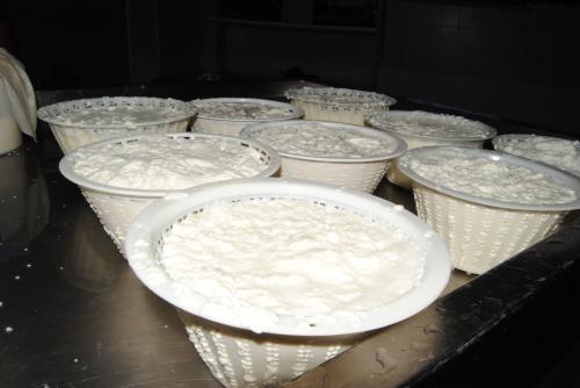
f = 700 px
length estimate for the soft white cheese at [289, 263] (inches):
6.3
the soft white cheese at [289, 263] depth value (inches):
17.0
